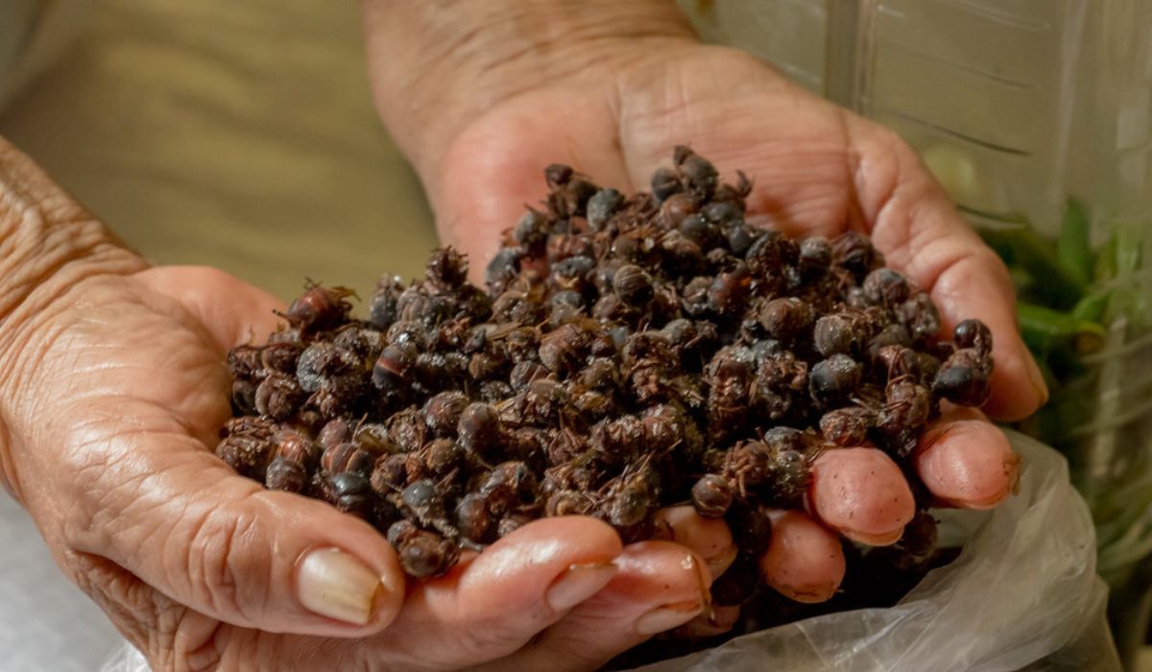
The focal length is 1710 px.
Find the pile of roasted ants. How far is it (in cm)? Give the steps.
Pixel: (603, 377)
Edges: (228, 423), (989, 337)
Apparent span = √((989 - 228)² + (423 - 337)²) = 766 px
Real span ≈ 14.8 cm
Distance from the camera = focal length × real span / apparent span = 1710 × 14.8 / 766 = 33.0 cm
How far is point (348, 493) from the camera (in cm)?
30.4
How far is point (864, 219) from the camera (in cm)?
40.9
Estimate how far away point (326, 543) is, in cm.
28.6
